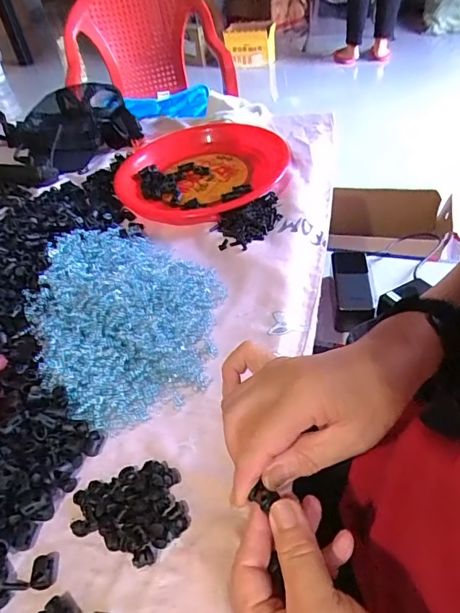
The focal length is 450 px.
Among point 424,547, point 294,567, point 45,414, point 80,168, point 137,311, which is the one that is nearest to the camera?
point 294,567

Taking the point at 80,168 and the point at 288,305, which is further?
the point at 80,168

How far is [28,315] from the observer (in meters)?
0.507

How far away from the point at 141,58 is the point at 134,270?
144.0 centimetres

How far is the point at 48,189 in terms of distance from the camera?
73.4 centimetres

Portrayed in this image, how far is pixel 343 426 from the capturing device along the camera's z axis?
0.882 ft

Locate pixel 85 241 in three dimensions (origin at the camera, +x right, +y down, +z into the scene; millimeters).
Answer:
(-184, -84, 574)

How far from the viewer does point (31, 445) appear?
37.1 centimetres

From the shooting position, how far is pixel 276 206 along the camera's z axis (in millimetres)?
614

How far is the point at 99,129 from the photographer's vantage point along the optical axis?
813 mm

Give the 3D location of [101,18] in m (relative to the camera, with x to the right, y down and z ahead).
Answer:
(-0.379, -0.851, 1.327)

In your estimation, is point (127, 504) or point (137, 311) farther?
point (137, 311)

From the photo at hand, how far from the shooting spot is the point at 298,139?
2.480ft

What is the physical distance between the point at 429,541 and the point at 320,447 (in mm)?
143

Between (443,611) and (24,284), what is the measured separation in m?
0.508

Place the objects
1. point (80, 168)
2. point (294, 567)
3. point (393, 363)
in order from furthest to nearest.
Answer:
point (80, 168) → point (393, 363) → point (294, 567)

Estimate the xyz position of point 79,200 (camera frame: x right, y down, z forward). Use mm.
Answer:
(-224, -158, 669)

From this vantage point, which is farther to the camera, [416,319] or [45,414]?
[45,414]

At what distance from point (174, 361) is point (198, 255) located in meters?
0.171

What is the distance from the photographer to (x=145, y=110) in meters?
1.533

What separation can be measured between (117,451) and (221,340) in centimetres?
14.4

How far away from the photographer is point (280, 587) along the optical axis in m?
0.262

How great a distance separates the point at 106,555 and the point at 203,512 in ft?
0.246
